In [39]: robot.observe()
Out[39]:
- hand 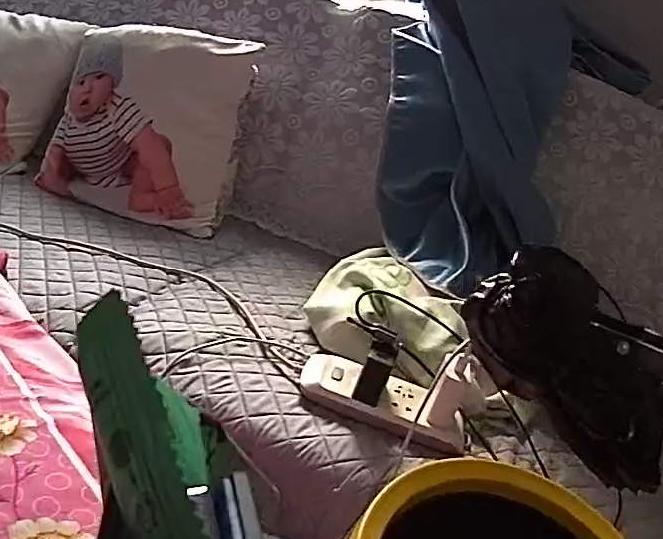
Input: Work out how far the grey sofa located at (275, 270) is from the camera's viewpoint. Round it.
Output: about 99 centimetres
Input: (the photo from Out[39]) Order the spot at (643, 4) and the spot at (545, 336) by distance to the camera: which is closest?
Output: the spot at (545, 336)
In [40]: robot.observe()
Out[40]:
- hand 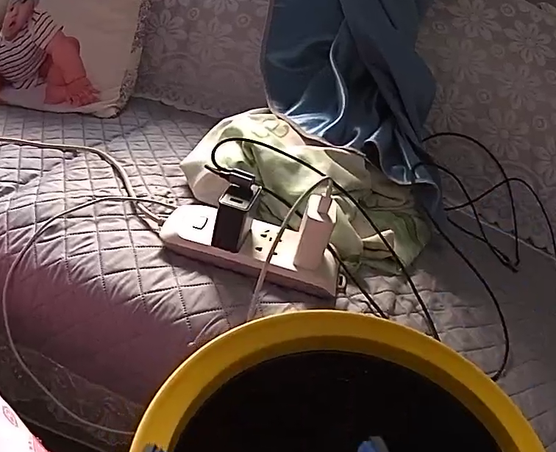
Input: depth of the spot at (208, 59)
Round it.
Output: about 90 centimetres
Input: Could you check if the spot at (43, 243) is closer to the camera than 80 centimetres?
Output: yes
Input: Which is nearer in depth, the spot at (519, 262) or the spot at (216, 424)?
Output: the spot at (216, 424)
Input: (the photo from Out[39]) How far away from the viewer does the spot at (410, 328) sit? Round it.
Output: about 76 centimetres
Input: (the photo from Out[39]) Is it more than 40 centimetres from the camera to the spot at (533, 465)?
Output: yes
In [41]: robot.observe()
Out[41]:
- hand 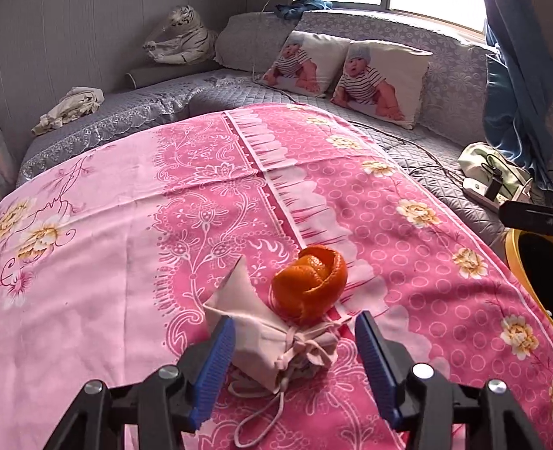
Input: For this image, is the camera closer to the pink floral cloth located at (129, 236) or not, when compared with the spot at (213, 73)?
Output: yes
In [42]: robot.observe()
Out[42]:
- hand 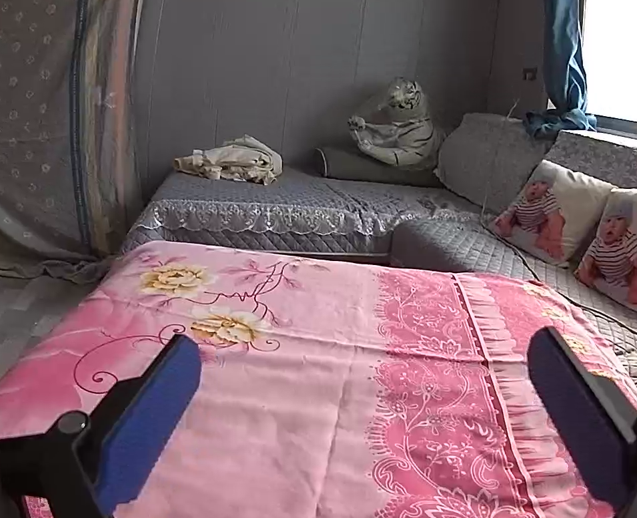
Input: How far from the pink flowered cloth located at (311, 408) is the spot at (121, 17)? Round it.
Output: about 186 centimetres
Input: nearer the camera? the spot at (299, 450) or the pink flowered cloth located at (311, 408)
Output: the spot at (299, 450)
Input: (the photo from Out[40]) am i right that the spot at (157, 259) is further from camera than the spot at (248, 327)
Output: yes
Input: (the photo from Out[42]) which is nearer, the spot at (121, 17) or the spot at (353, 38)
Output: the spot at (121, 17)
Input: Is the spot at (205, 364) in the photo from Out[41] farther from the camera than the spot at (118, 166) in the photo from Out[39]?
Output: no
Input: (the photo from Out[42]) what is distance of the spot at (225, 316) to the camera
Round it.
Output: about 51 centimetres
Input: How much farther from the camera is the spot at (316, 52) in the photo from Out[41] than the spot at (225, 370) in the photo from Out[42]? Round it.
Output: 68 centimetres
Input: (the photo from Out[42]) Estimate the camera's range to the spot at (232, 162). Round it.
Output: about 184 centimetres
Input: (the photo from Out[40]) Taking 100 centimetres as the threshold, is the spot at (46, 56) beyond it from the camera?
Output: no
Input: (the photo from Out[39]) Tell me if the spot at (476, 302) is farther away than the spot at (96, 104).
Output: no
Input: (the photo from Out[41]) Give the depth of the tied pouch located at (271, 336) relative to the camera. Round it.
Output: about 15 centimetres
